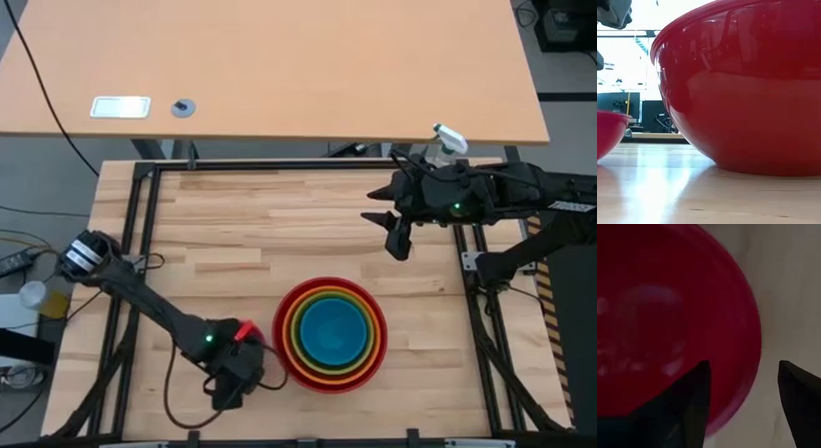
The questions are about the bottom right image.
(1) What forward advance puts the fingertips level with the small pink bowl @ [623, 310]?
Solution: 3.8 cm
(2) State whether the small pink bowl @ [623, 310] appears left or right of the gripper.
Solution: Left
